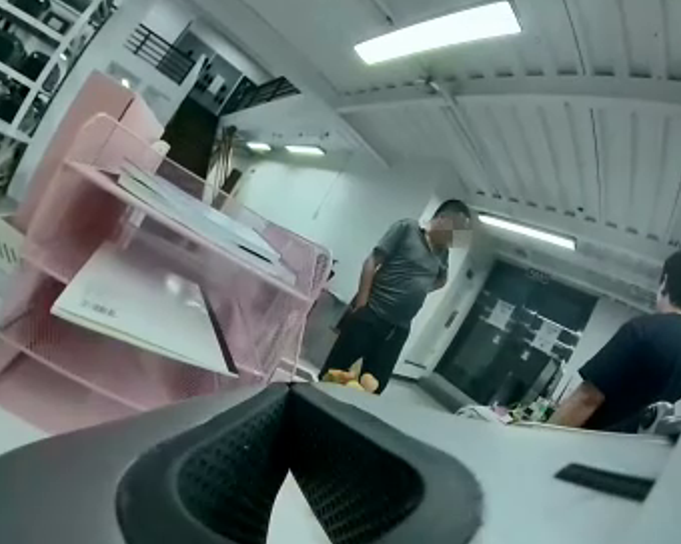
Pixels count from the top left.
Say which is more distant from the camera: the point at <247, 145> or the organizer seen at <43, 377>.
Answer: The point at <247, 145>
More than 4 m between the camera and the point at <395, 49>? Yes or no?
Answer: No
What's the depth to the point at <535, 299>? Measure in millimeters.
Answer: 4430 mm
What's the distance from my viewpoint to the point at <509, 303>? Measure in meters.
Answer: 4.674 m
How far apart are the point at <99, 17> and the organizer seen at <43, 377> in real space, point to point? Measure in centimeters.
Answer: 302.5 cm
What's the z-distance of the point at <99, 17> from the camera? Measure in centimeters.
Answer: 147.1 cm
